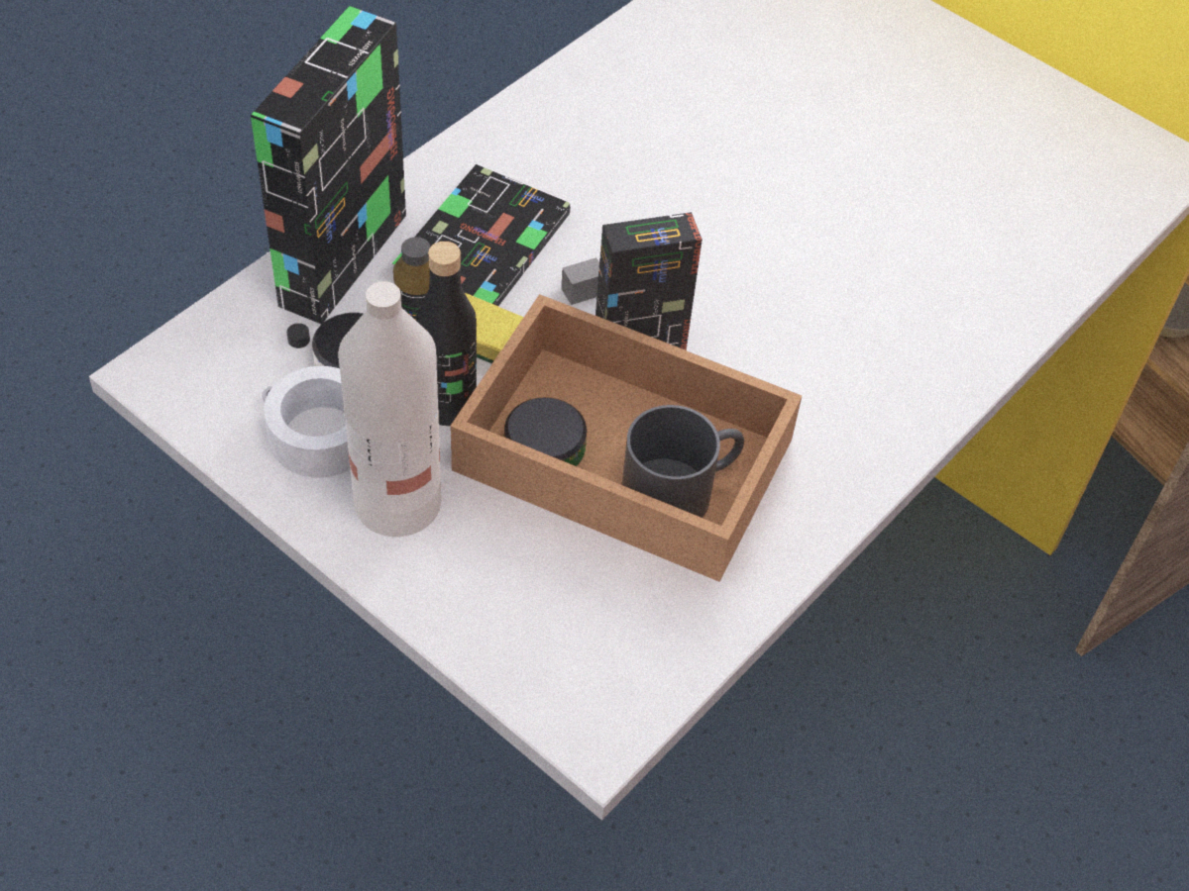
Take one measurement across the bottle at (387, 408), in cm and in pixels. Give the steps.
Real size ≈ 8.6 cm
Edge pixels: (343, 411), (437, 406)
Size in pixels = sqrt((437 - 343)^2 + (411 - 406)^2) = 94 px
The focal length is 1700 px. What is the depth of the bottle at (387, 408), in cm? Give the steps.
Depth = focal length * real size / size in pixels = 1700 * 8.6 / 94 = 155.5 cm
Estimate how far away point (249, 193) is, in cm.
318.1
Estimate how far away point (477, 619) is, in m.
1.646
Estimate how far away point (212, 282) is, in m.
3.042
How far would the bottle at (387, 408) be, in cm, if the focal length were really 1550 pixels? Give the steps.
Depth = focal length * real size / size in pixels = 1550 * 8.6 / 94 = 141.8 cm
